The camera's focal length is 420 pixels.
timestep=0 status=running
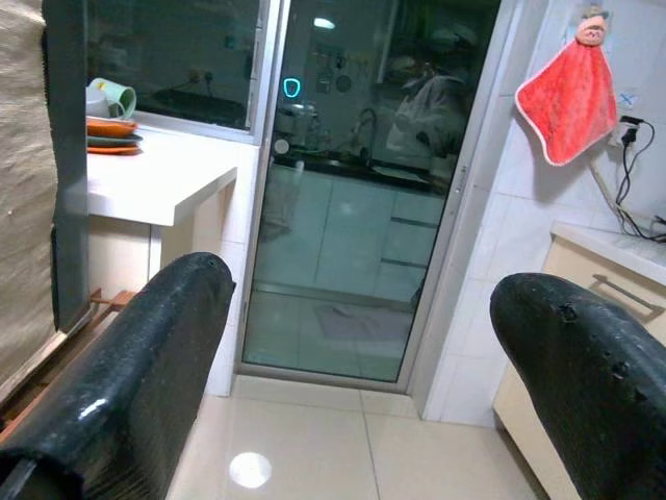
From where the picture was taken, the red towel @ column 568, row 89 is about 1030 millimeters away.
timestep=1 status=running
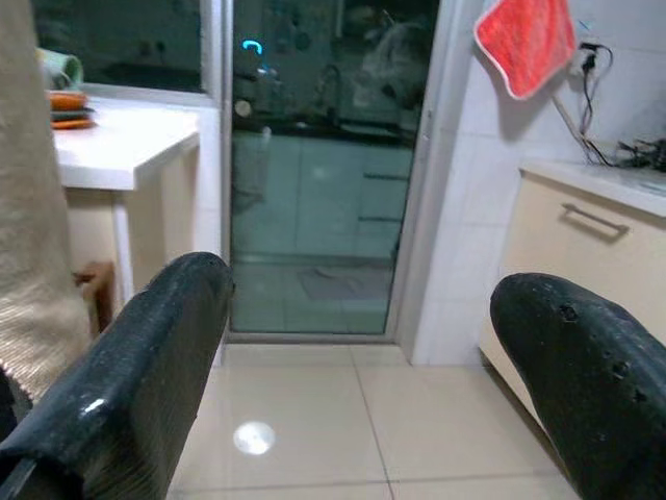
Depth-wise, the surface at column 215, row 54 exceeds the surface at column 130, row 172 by 439 millimeters.
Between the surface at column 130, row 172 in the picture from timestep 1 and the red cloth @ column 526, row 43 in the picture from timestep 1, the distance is 943 millimeters.
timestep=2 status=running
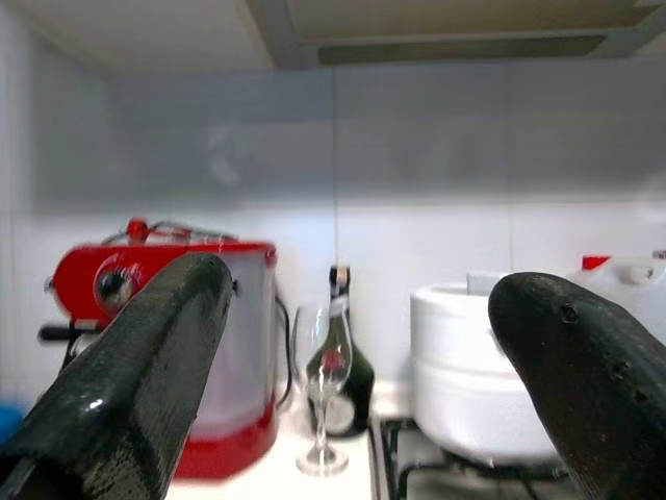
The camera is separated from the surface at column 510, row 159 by 684 millimeters.
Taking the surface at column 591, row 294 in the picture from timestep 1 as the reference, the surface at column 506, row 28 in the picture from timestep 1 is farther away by 942 millimeters.
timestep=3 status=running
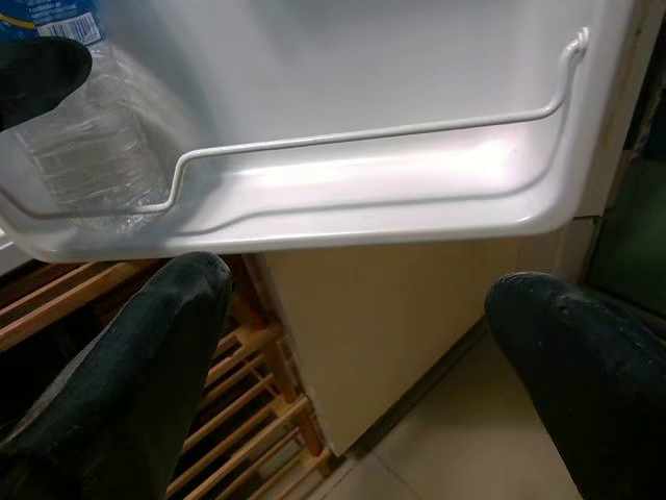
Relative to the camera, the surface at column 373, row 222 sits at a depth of 215 millimeters.
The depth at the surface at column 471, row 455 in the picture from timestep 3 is 829 millimeters.
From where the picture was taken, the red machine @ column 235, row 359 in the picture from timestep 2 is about 494 millimeters away.
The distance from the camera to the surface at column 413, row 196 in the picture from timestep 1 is 1337 millimeters.
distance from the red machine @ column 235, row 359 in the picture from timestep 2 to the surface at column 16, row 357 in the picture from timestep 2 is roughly 463 millimeters
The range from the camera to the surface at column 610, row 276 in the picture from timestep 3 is 914 millimeters.
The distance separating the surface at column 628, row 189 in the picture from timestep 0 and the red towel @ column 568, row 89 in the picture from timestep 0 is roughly 333 millimeters.
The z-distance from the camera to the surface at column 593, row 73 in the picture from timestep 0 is 1022 millimeters.
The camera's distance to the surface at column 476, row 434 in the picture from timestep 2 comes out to 435 millimeters.
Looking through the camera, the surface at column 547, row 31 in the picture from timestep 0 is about 1039 millimeters away.
